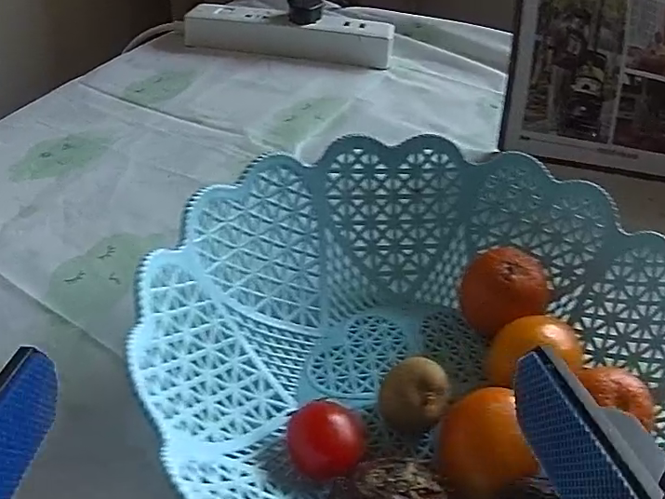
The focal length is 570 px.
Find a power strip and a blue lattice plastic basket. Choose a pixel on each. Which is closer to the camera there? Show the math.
Power strip: at (221, 26), depth ≈ 49.1 cm
Blue lattice plastic basket: at (304, 278), depth ≈ 24.6 cm
Compare the depths: 24.6 < 49.1
Closer: blue lattice plastic basket
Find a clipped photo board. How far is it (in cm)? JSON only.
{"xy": [635, 72], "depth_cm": 33.3}
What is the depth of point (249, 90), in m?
0.424
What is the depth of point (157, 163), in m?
0.341
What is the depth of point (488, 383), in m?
0.191
